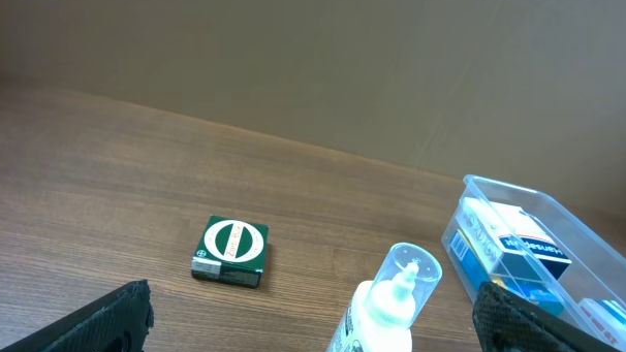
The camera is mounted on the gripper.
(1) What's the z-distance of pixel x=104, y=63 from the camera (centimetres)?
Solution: ~54.7 centimetres.
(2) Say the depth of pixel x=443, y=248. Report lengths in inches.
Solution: ~17.6 inches.
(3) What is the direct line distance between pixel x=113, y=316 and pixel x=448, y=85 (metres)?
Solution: ~0.598 metres.
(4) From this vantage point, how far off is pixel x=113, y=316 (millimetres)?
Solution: ~78 millimetres.
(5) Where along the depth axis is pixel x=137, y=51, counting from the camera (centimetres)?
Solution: ~53.9 centimetres.
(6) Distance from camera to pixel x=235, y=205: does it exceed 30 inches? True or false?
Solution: False.
